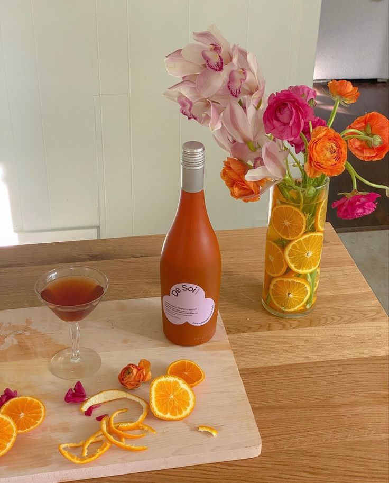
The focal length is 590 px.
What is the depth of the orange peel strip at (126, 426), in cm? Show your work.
Edge pixels: (107, 424), (142, 424)
Actual span ≈ 5.2 cm
Apparent span = 142 - 107 = 35 px
Distance from the camera = focal length * actual span / apparent span = 590 * 5.2 / 35 = 87.7 cm
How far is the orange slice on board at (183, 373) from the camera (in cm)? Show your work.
Edge pixels: (170, 363), (203, 380)
Actual span ≈ 6.2 cm
Apparent span = sqrt((203 - 170)^2 + (380 - 363)^2) = 37 px
Distance from the camera = focal length * actual span / apparent span = 590 * 6.2 / 37 = 98.9 cm
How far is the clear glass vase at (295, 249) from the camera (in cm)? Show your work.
Edge pixels: (300, 186), (286, 317)
Actual span ≈ 24.4 cm
Apparent span = sqrt((300 - 286)^2 + (317 - 186)^2) = 132 px
Distance from the camera = focal length * actual span / apparent span = 590 * 24.4 / 132 = 109.1 cm
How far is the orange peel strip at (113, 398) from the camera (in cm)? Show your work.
Edge pixels: (87, 398), (147, 416)
Actual span ≈ 9.9 cm
Apparent span = sqrt((147 - 87)^2 + (416 - 398)^2) = 63 px
Distance from the camera = focal length * actual span / apparent span = 590 * 9.9 / 63 = 92.7 cm
